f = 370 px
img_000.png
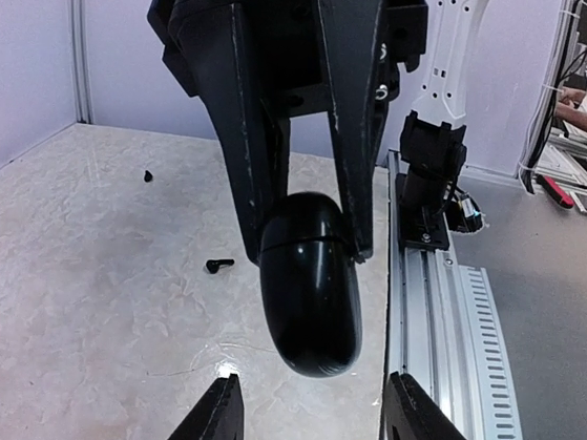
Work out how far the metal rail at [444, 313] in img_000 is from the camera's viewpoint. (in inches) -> 14.4
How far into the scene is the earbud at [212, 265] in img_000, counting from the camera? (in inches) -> 15.7
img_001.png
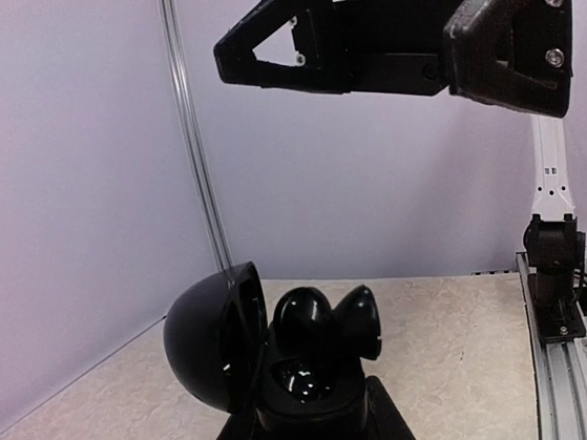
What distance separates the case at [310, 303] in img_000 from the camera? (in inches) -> 3.0
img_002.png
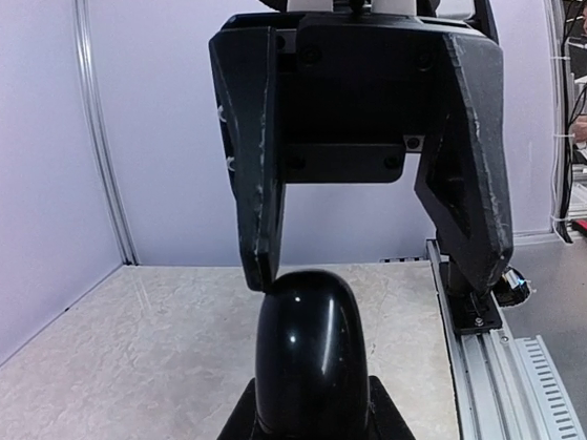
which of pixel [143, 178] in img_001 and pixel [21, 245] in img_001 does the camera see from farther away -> pixel [143, 178] in img_001
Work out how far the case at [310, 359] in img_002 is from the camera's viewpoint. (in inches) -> 2.6
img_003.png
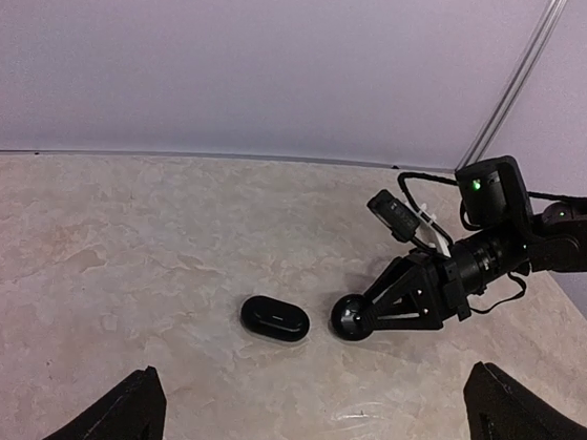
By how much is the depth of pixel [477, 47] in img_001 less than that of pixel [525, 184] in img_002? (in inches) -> 22.7
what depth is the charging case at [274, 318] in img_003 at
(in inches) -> 13.3
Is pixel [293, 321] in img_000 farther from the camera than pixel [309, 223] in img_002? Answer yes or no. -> No.
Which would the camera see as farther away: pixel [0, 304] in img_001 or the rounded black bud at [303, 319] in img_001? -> pixel [0, 304] in img_001
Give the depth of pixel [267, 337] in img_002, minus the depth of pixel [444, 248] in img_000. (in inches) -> -15.3
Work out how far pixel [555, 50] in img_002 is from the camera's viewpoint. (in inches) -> 20.6
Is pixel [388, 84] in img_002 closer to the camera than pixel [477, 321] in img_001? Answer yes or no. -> Yes.
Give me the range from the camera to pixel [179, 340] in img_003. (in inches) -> 12.4
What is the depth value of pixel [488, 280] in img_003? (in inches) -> 13.8
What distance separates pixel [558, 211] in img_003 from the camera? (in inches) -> 12.4
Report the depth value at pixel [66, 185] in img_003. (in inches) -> 15.9
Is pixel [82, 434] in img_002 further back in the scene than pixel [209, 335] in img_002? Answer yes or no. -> No.
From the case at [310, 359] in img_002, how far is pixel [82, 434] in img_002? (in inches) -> 18.2
